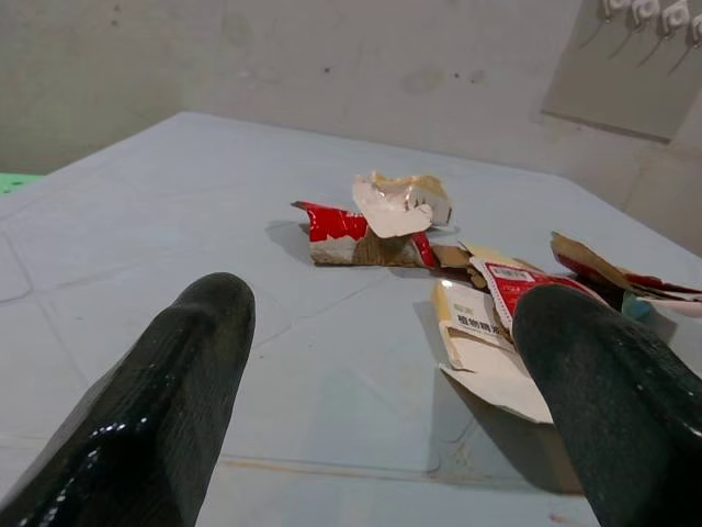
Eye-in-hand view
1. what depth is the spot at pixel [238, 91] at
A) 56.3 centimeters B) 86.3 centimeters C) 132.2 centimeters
B
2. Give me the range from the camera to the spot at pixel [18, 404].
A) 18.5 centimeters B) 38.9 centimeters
A
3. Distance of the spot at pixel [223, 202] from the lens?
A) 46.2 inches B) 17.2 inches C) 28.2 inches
B
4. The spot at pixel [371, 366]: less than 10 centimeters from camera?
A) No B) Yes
A
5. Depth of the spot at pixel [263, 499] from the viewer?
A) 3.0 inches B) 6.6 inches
B
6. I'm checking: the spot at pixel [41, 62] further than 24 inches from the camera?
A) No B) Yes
B
